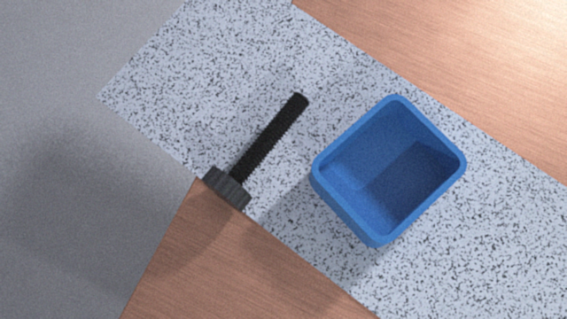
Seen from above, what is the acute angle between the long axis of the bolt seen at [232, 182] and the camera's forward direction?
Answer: ~38 degrees
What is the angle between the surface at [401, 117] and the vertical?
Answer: ~0 degrees
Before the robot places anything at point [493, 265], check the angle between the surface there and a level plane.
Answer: ~0 degrees
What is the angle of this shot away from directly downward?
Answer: ~16 degrees
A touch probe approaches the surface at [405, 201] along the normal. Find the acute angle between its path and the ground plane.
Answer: ~90 degrees
